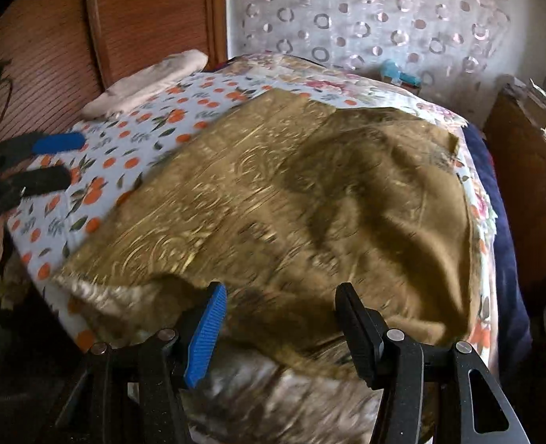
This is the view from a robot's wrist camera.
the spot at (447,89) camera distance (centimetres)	139.3
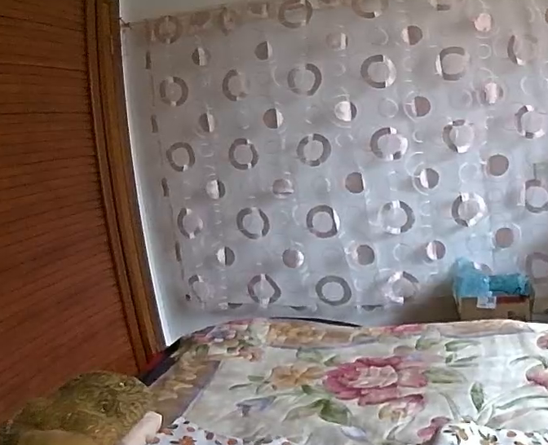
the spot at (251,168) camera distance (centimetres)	225.5
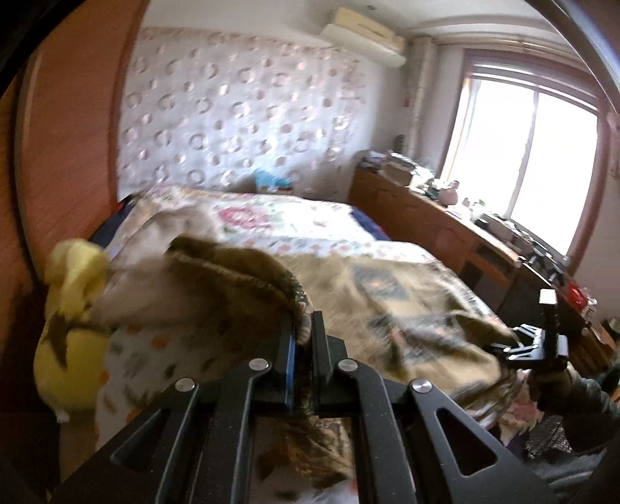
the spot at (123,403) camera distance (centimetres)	13.8
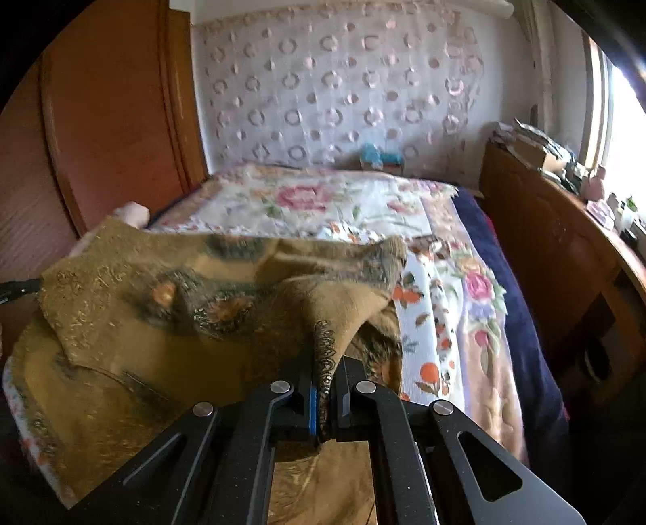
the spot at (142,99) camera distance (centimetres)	73.0
